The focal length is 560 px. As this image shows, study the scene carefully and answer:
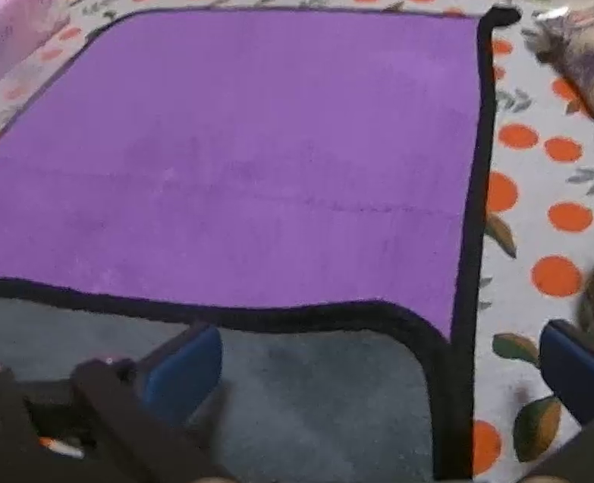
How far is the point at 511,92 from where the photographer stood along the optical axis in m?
0.294

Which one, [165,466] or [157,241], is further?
[157,241]

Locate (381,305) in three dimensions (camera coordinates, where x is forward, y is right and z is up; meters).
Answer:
(0.177, 0.027, -0.020)

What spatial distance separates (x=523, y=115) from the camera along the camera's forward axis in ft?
0.915

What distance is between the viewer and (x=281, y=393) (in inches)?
6.98

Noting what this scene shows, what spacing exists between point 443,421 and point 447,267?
86 millimetres

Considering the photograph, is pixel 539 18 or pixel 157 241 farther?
pixel 539 18

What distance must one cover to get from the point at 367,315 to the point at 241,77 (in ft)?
0.667

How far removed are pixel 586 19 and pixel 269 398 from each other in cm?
27.7

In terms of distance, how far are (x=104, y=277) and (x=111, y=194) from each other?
0.177 ft

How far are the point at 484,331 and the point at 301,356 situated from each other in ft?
0.224

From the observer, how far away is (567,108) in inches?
11.00

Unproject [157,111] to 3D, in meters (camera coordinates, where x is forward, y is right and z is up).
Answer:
(0.316, -0.083, 0.074)

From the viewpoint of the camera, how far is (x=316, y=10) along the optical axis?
0.382m

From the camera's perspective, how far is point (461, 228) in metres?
0.228

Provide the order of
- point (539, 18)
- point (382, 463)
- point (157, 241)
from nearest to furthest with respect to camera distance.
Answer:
point (382, 463) < point (157, 241) < point (539, 18)

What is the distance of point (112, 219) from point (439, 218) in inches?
5.97

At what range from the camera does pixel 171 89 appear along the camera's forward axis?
0.331m

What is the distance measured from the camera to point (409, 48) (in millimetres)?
330

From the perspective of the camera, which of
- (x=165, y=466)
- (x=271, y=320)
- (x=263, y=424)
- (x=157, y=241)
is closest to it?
(x=165, y=466)

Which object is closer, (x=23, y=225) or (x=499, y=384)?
(x=499, y=384)

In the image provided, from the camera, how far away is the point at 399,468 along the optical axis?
143 mm

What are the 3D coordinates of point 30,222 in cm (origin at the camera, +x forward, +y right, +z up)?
(26.6, -13.7, 0.7)
